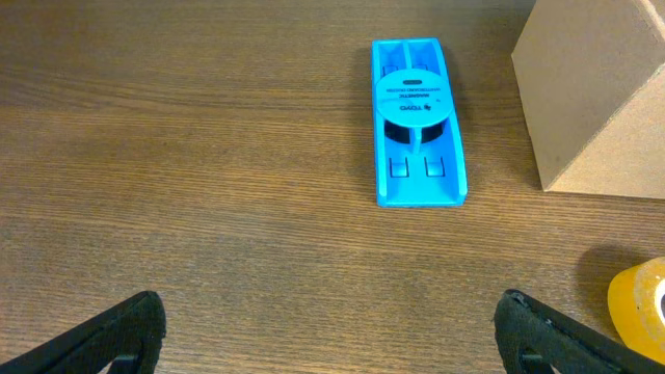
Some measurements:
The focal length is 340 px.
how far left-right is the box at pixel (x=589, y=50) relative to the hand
13.3 centimetres to the right

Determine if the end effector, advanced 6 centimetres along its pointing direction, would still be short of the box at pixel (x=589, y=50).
Yes

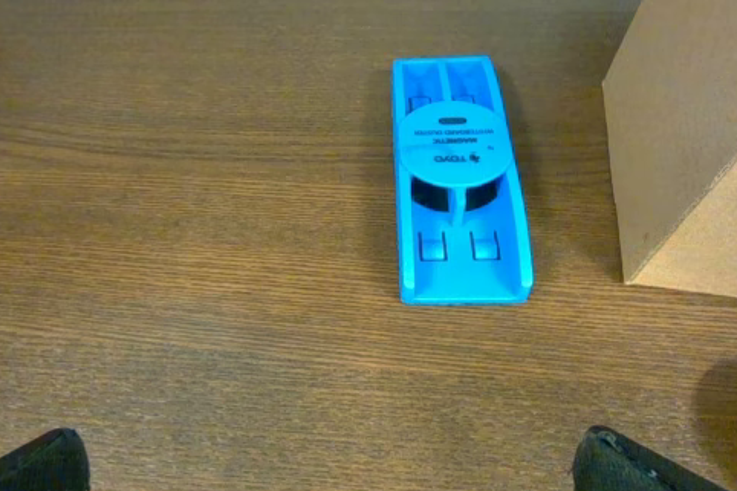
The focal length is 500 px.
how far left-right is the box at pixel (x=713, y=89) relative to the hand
13.2 centimetres to the right

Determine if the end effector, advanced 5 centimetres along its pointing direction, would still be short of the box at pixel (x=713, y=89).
Yes

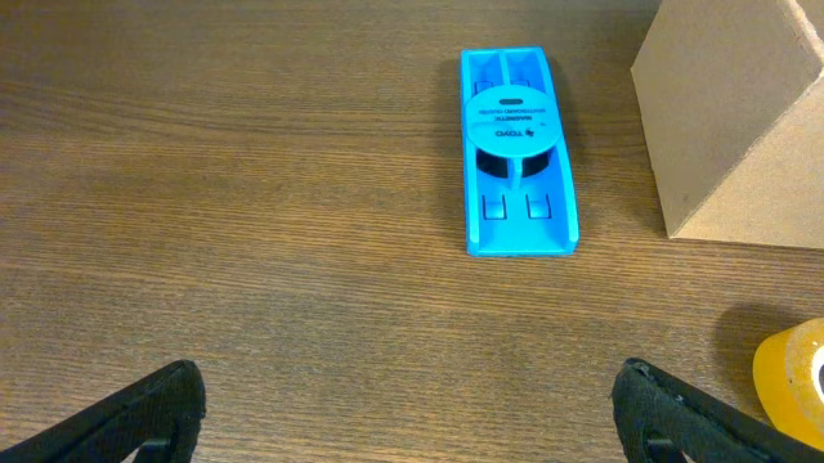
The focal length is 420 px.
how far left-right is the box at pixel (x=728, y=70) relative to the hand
13.2 centimetres to the right

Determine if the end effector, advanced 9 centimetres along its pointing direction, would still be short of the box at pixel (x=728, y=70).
Yes

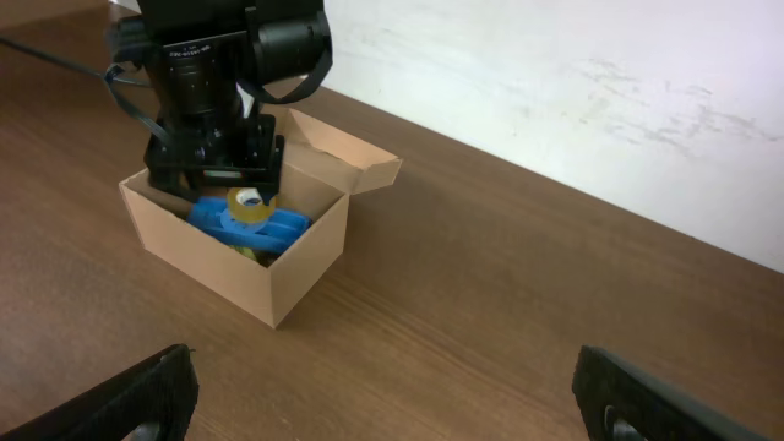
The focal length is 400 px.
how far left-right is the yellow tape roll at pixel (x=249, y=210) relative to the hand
16.2 centimetres to the left

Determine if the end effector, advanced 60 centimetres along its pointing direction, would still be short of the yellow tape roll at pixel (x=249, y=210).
No

